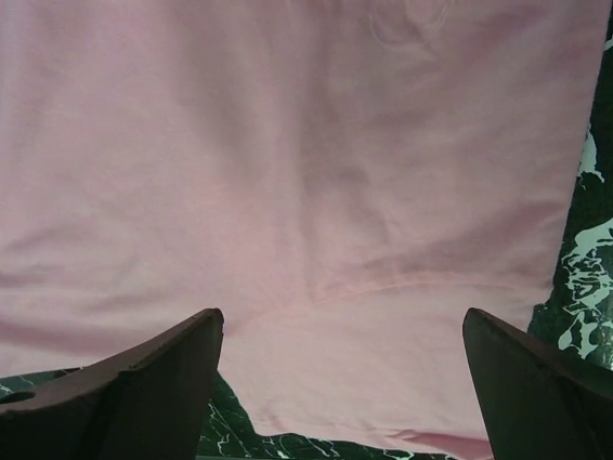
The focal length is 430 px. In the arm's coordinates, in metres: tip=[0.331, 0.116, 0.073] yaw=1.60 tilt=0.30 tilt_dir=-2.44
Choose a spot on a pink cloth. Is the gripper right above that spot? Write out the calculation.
Pink cloth: pixel (340, 173)
Going straight down, the gripper lands at: (368, 226)
Gap right in the image ≈ -0.012 m
Gap up in the image ≈ 0.026 m
Image right, in the arm's axes = (cos(yaw), sin(yaw)) = (cos(1.60), sin(1.60)) = (-0.029, 1.000)
Image up, in the arm's axes = (-sin(yaw), cos(yaw)) = (-1.000, -0.029)
Move = gap right × image right + gap up × image up = -0.012 × (-0.029, 1.000) + 0.026 × (-1.000, -0.029) = (-0.026, -0.013) m
New position = tip + move = (0.331, 0.116) + (-0.026, -0.013) = (0.305, 0.103) m
Length of the move = √((-0.026)² + (-0.013)²) = 0.029 m
Lined up (within 0.02 m)? 0.029 ≥ 0.02, so no
